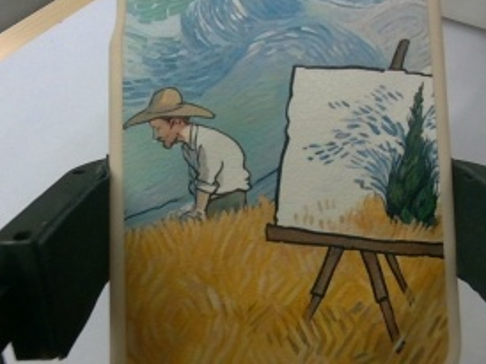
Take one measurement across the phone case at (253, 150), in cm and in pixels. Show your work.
Actual span ~ 7.1 cm
Endpoints: (110, 150), (447, 150)
Span in the image = 447 - 110 = 337 px
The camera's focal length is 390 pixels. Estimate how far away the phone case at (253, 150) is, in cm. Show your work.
Depth = focal length * actual span / span in the image = 390 * 7.1 / 337 = 8.2 cm
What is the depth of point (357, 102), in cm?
8.0
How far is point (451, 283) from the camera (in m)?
0.081
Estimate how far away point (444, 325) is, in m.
0.080
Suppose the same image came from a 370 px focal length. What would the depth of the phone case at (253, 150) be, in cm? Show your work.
Depth = focal length * actual span / span in the image = 370 * 7.1 / 337 = 7.8 cm
